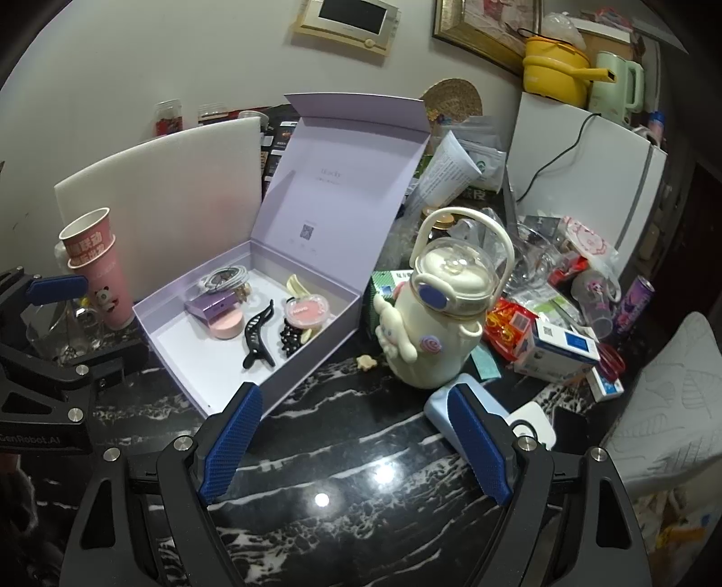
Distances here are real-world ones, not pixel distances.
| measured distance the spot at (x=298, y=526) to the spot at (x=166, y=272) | 0.402 meters. |
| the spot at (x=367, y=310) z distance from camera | 0.362 meters. |
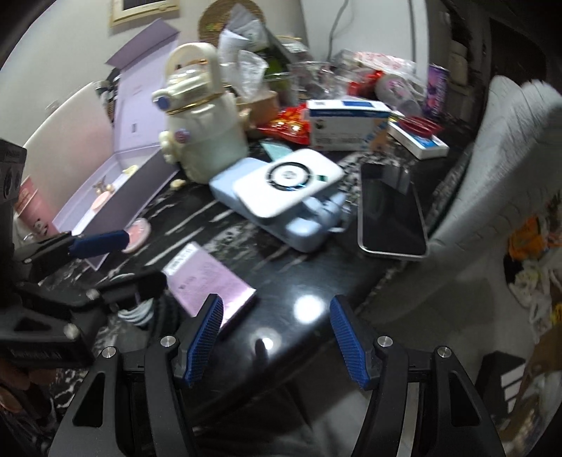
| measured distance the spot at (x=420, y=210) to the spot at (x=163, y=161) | 0.377 meters. |
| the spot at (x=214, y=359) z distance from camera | 0.148 meters. |
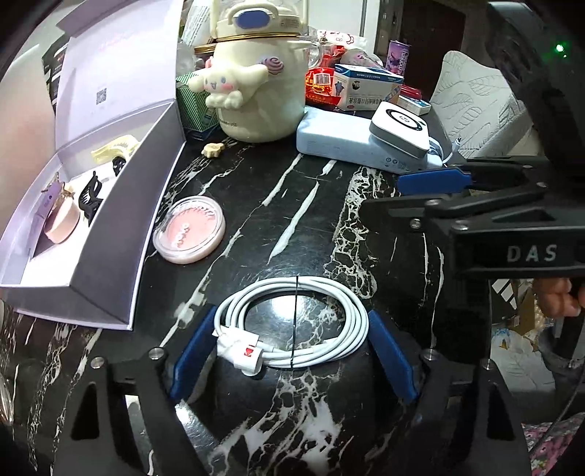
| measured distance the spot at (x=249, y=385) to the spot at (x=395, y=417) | 0.082 meters. |
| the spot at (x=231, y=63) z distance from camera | 0.138 meters. |
